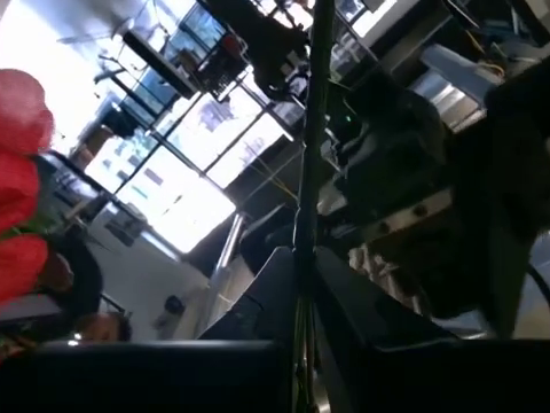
Query: The point at (529, 129) closer than the point at (258, 65)? (Y/N)
Result: Y
Query: Depth-wise, the point at (362, 382) or the point at (328, 332): which comes first?
Result: The point at (362, 382)
Query: So how far away from us is the point at (31, 59) in this picture?
Result: About 237.4 centimeters
Query: What distance separates the point at (321, 336) from the camera?
Result: About 8.8 centimeters
Query: Please report the distance between the lens and the point at (313, 250).
Result: About 9.8 centimeters
